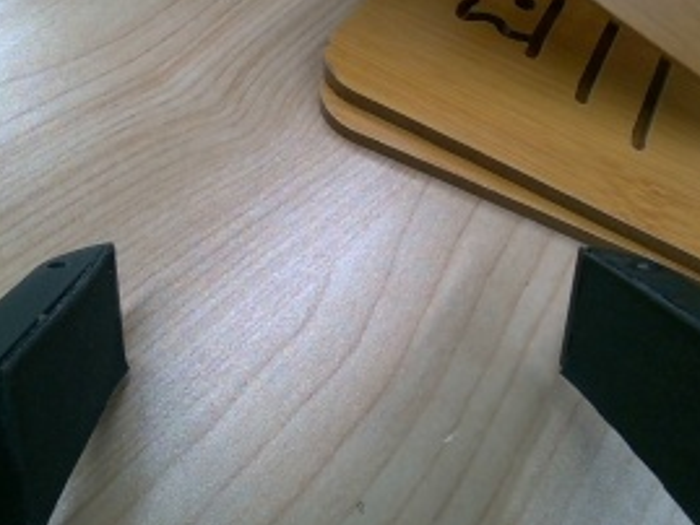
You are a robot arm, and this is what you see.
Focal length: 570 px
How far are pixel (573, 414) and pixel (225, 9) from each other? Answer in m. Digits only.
0.125
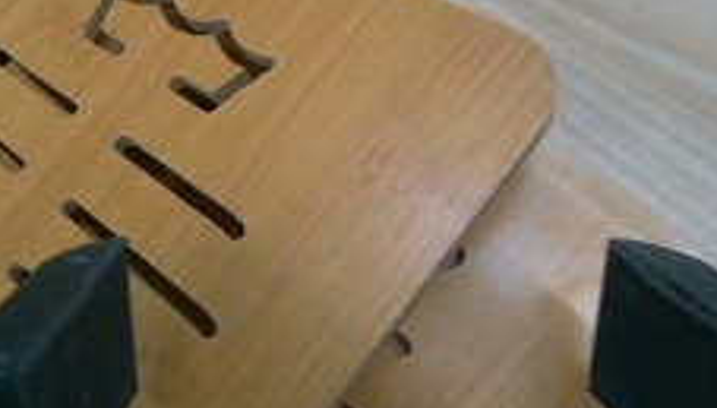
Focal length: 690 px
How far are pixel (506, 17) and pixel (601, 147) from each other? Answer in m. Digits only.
0.033
